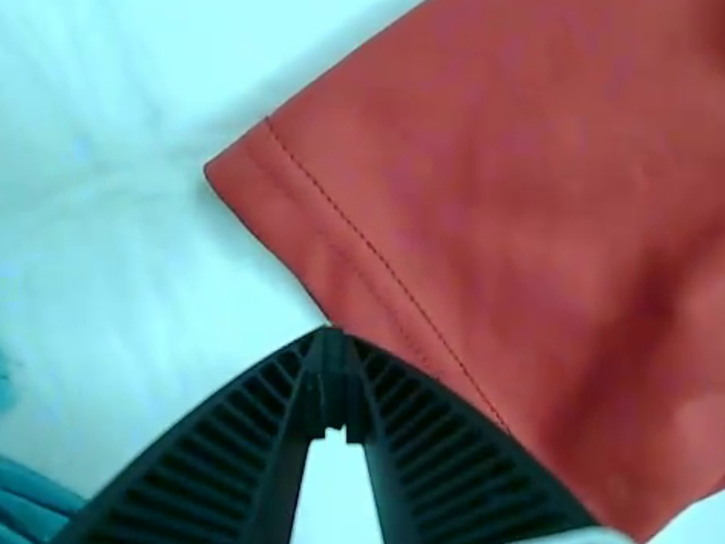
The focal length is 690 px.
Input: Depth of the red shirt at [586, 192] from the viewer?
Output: 0.165 m
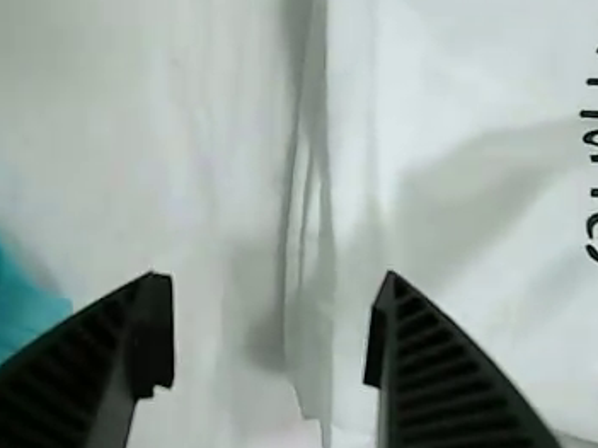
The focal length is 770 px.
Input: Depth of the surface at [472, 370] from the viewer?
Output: 0.109 m
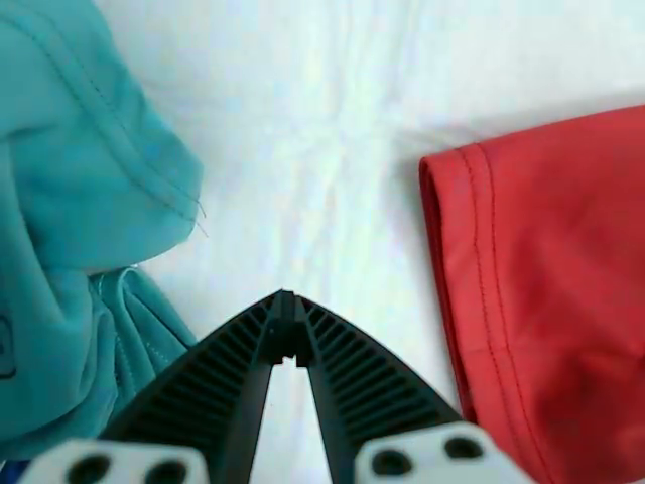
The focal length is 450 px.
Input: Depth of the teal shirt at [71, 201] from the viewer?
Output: 0.130 m
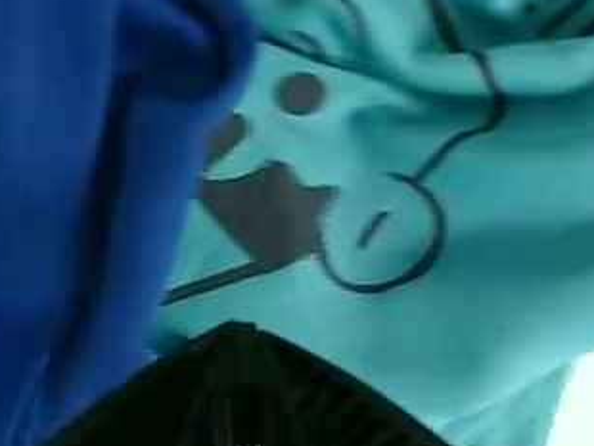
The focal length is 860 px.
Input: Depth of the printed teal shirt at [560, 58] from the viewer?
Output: 0.167 m
